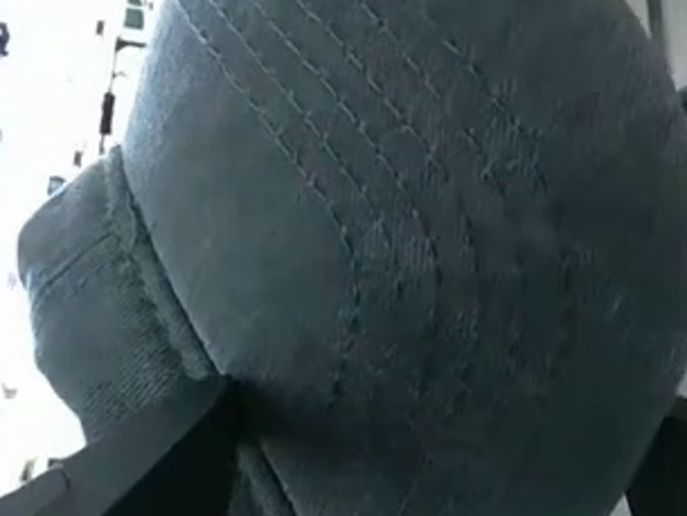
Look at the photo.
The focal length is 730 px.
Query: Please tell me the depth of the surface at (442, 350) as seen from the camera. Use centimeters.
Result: 11 centimeters
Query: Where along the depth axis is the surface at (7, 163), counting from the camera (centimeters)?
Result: 385 centimeters
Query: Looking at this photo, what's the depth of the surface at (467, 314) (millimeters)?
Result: 107 millimeters
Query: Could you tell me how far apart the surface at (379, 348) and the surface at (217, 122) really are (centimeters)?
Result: 4 centimeters
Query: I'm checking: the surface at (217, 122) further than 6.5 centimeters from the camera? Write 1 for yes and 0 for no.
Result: 1
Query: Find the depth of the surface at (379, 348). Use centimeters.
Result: 11 centimeters
